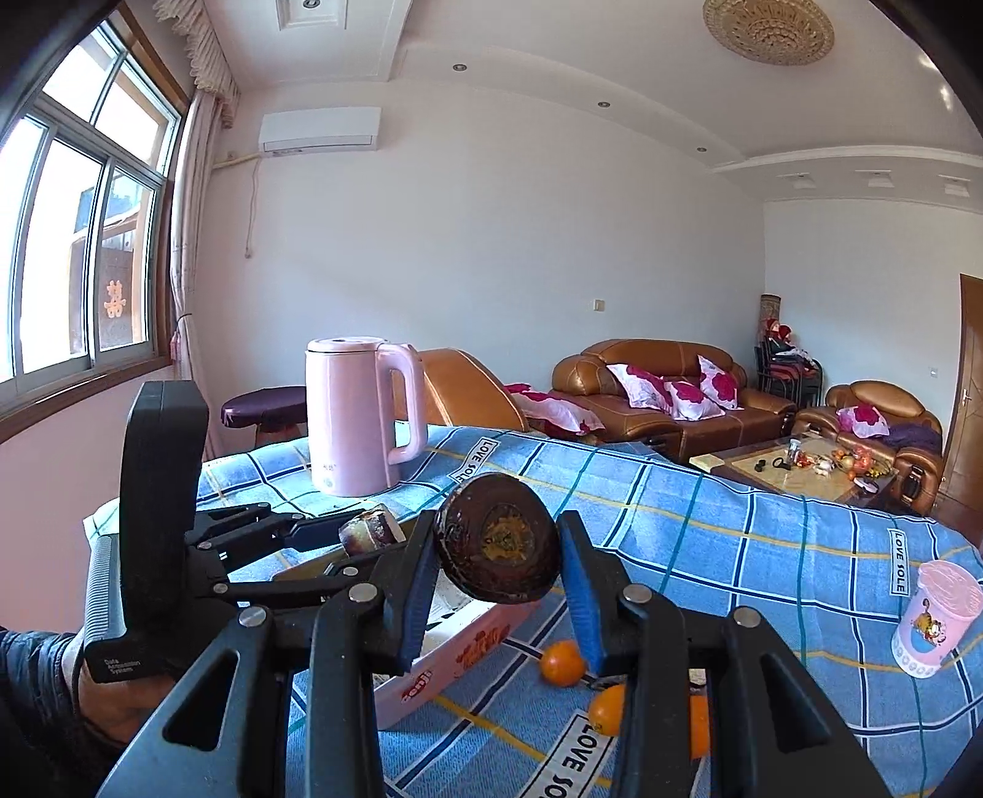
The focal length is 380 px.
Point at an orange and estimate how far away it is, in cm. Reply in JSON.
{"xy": [561, 666], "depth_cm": 22.1}
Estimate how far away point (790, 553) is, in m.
0.310
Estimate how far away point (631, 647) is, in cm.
5.9
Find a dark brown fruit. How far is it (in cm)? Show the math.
Location: (496, 541)
Edges: (441, 560), (553, 522)
Size in the image = √((553 − 441)² + (560 − 522)²) = 118 px
True size ≈ 3.4 cm
Distance = focal length × true size / size in the image = 380 × 3.4 / 118 = 10.9 cm
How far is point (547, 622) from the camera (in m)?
0.291
